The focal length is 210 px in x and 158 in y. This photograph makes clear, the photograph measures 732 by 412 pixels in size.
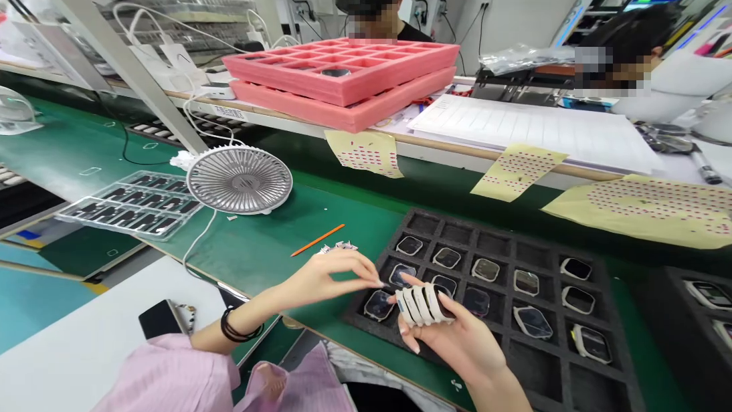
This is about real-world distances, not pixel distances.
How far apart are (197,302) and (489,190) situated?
78.1cm

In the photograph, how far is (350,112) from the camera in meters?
0.308

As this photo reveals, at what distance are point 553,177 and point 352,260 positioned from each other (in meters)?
0.300

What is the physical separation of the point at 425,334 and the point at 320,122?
1.382 feet

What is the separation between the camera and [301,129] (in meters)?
0.403

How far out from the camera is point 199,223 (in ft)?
1.628

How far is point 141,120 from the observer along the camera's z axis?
2.867ft

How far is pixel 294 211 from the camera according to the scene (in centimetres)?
51.9

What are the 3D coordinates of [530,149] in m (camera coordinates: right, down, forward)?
(0.202, -0.092, 0.268)

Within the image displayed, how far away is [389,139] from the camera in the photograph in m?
0.343

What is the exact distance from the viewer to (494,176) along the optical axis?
32.5 cm

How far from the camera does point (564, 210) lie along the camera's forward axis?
1.070 feet

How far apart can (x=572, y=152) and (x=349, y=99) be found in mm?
312

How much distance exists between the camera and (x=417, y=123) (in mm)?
339

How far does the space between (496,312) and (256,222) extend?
51.2 centimetres

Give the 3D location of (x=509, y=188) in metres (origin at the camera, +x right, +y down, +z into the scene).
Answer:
(0.217, -0.035, 0.328)

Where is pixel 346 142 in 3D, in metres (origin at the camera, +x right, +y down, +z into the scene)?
(-0.037, -0.154, 0.392)
